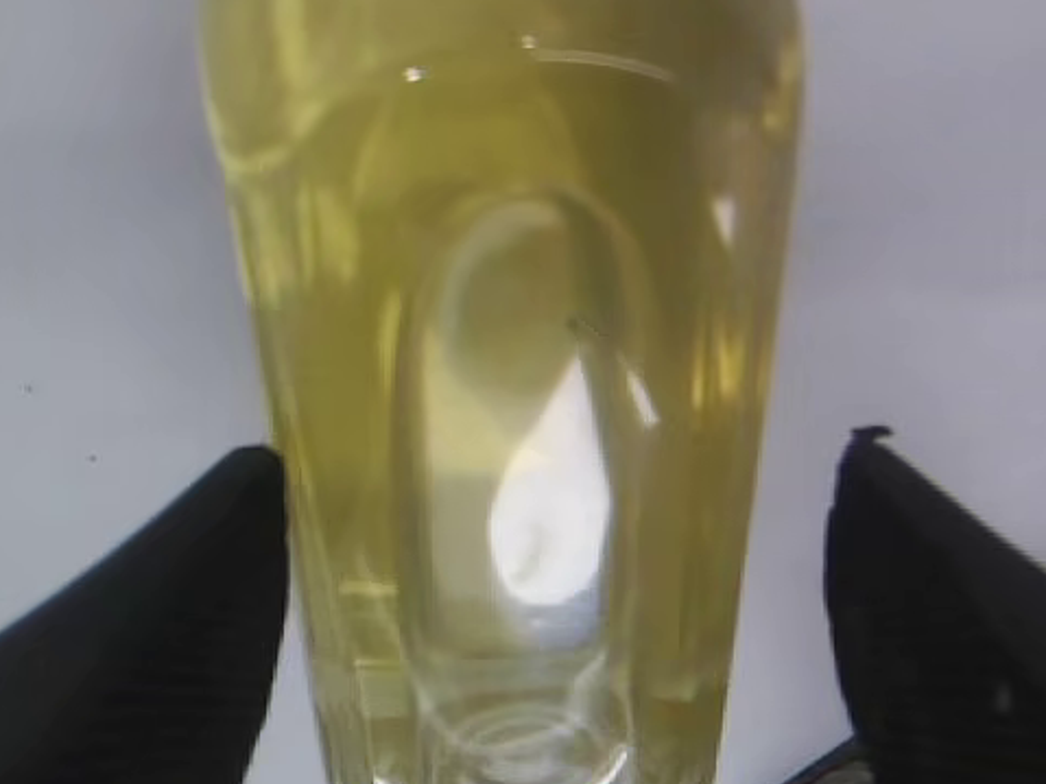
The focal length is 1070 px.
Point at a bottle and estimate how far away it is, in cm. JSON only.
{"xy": [503, 44], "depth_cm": 14.9}
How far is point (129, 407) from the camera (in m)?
0.18
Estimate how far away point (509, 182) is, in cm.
15.6
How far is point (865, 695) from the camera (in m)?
0.11
